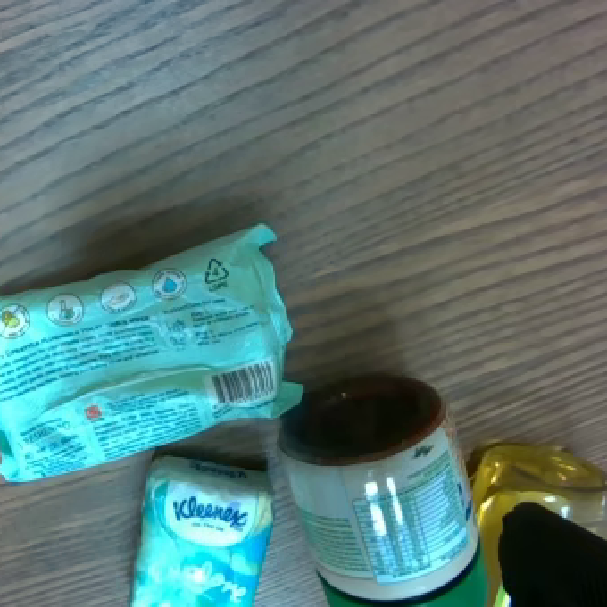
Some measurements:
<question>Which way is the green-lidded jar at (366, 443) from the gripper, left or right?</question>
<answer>Right, that's it.</answer>
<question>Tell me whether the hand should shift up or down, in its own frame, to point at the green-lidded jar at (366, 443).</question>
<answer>It's down in the gripper's frame.</answer>
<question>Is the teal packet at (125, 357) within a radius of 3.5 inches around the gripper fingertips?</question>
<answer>no</answer>
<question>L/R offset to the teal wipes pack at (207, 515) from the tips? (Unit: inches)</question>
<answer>From here, 0.3 inches to the left.</answer>
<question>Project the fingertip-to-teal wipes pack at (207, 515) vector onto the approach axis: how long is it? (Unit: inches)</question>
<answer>About 4.2 inches along the axis.</answer>
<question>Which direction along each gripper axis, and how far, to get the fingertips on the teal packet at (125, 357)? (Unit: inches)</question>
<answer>Go 1.5 inches to the left, 1.3 inches down and 4.7 inches forward.</answer>
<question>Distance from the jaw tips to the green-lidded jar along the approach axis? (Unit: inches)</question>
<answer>3.7 inches forward.</answer>
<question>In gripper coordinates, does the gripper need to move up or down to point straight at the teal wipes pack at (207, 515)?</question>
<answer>You'd move down.</answer>
